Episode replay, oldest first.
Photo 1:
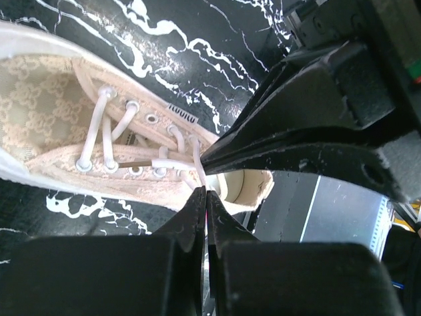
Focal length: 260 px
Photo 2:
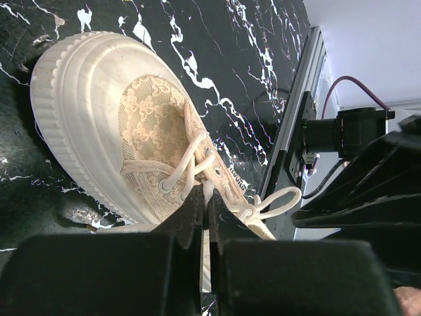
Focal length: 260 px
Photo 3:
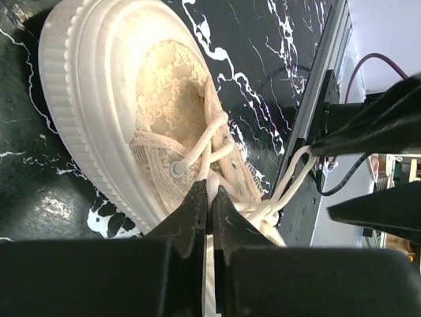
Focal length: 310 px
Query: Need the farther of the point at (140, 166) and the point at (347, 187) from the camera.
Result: point at (347, 187)
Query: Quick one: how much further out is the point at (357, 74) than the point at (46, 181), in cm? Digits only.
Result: 56.7
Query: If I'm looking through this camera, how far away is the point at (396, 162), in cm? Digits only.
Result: 370.7
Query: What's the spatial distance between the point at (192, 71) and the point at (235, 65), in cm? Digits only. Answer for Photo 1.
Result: 6.4
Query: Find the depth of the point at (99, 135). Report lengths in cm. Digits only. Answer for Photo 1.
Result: 16.1
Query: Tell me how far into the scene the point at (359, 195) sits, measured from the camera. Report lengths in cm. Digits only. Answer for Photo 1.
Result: 56.0
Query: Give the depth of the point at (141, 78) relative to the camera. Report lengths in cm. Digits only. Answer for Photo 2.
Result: 14.7
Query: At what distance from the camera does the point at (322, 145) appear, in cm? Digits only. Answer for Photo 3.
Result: 20.4
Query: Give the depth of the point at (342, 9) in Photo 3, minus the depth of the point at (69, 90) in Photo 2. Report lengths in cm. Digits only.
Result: 48.5
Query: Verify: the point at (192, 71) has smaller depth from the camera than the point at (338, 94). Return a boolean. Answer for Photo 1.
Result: false
